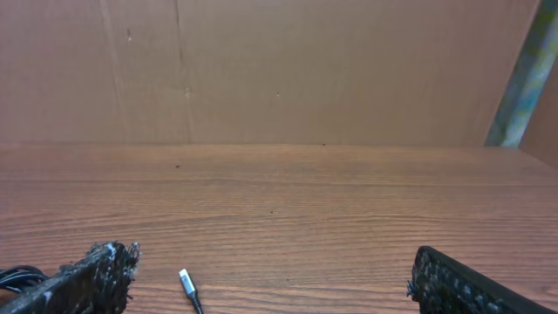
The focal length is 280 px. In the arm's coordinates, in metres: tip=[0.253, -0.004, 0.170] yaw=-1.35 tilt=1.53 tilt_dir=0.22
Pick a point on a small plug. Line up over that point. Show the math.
Small plug: at (188, 286)
Spot straight below the gripper: below the image
Error right in the image ≈ -0.090 m
Error up in the image ≈ 0.131 m
Image right, in the arm's axes = (cos(yaw), sin(yaw)) = (cos(-1.35), sin(-1.35)) = (0.219, -0.976)
Image up, in the arm's axes = (-sin(yaw), cos(yaw)) = (0.976, 0.219)
Move = error right × image right + error up × image up = -0.090 × (0.219, -0.976) + 0.131 × (0.976, 0.219) = (0.108, 0.117) m
New position = tip + move = (0.253, -0.004) + (0.108, 0.117) = (0.361, 0.113) m
Distance to move = √(0.108² + 0.117²) = 0.159 m
Lined up before moving (within 0.02 m)? 0.159 ≥ 0.02, so no
